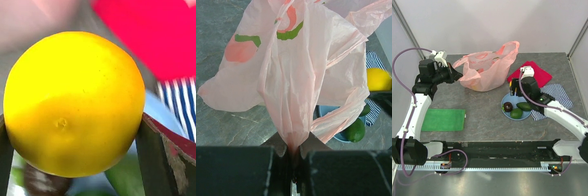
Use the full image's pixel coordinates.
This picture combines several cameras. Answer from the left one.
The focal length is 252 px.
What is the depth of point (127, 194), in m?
0.250
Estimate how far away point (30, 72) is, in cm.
11.7
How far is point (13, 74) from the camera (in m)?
0.123
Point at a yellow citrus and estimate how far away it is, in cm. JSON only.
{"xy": [74, 102], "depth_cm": 11.3}
